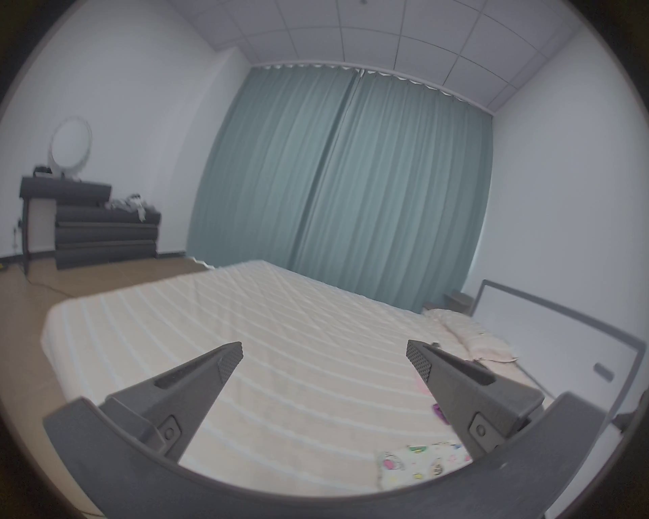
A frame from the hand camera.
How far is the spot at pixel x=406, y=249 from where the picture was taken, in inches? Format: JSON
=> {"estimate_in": 62.1}
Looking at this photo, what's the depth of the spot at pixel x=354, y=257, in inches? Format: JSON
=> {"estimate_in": 65.4}
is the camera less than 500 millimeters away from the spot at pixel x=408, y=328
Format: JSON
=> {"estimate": false}
